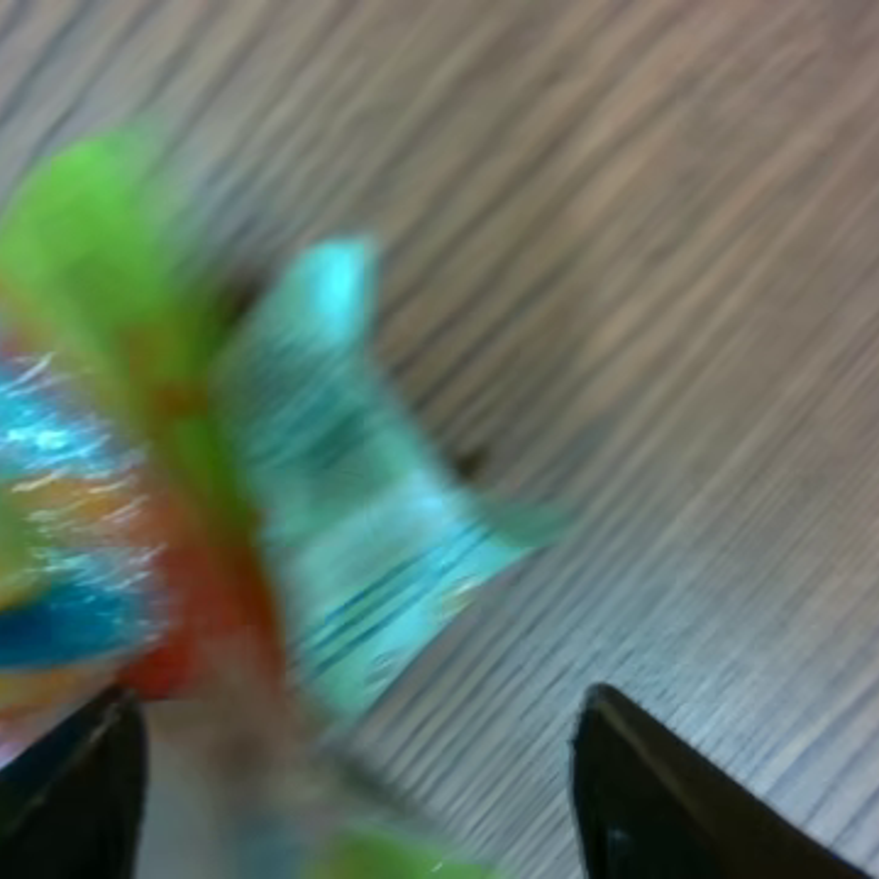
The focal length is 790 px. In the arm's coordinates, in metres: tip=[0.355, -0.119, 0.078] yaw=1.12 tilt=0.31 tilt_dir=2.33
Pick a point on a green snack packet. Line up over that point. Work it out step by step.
Green snack packet: pixel (382, 545)
Spot straight below the gripper: (317, 544)
Offset right in the picture ~ 0.014 m
Offset up in the picture ~ 0.000 m
Picture right, in the arm's axes = (cos(yaw), sin(yaw)) = (cos(1.12), sin(1.12)) = (0.436, 0.900)
Picture up, in the arm's axes = (-sin(yaw), cos(yaw)) = (-0.900, 0.436)
Move = offset right * picture right + offset up * picture up = 0.014 * (0.436, 0.900) + 0.000 * (-0.900, 0.436) = (0.006, 0.013) m
Target = tip + move = (0.355, -0.119) + (0.006, 0.013) = (0.361, -0.106) m
Length of the move = sqrt(0.006**2 + 0.013**2) = 0.014 m
Lined up before the move (within 0.02 m)? 0.014 < 0.02, so yes
